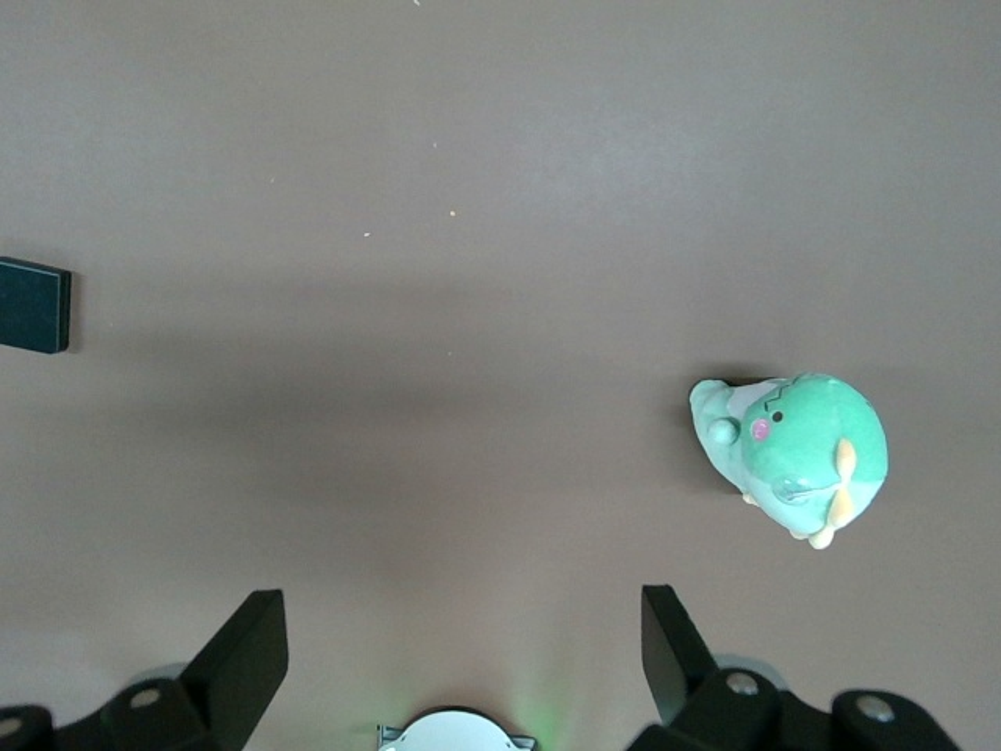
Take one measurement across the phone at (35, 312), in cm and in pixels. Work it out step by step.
Real size ≈ 8.5 cm
Edge pixels: (35, 263), (35, 351)
Size in pixels = 351 - 263 = 88 px
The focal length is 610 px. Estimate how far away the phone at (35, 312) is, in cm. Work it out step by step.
Distance from the camera = focal length * real size / size in pixels = 610 * 8.5 / 88 = 58.9 cm
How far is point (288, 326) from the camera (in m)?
0.59
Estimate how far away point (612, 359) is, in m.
0.60
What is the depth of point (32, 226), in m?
0.57
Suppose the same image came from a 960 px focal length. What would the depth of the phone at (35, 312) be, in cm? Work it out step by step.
Distance from the camera = focal length * real size / size in pixels = 960 * 8.5 / 88 = 92.7 cm
